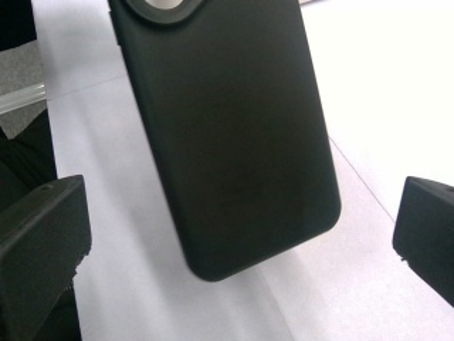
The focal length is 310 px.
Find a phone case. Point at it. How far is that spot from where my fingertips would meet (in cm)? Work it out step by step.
Where the fingertips would meet: at (236, 188), depth ≈ 11.2 cm
Phone case: at (231, 135), depth ≈ 12.2 cm
Forward = object depth - fingertip depth = 12.2 - 11.2 = 1.0 cm
Right of the fingertips ≈ -0.1 cm
Down from the fingertips ≈ -2.0 cm
Total distance = sqrt(forward^2 + right^2 + down^2) = sqrt(1.0^2 + (-0.1)^2 + (-2.0)^2) = 2.2 cm
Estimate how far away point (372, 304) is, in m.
0.174
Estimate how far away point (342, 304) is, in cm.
17.5
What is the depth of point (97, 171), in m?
0.232
